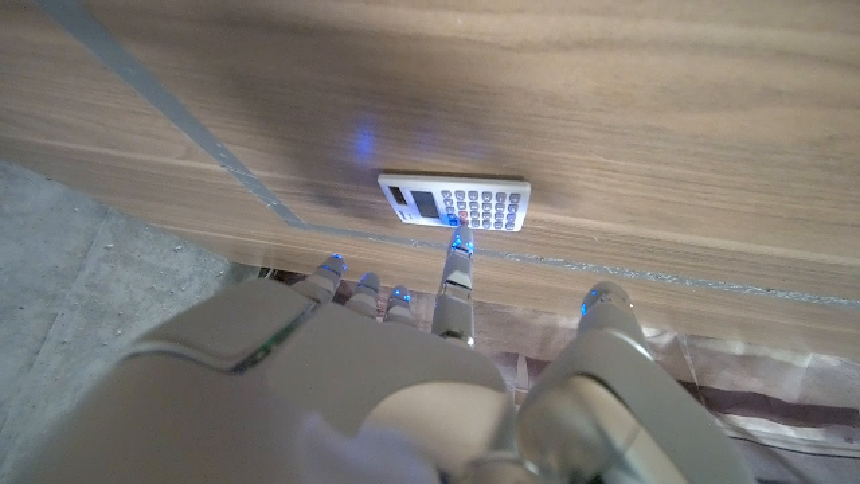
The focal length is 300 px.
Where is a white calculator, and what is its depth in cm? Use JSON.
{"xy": [434, 200], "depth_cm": 18.0}
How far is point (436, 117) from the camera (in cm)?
12.6
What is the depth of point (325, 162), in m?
0.173
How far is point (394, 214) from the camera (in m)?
0.228
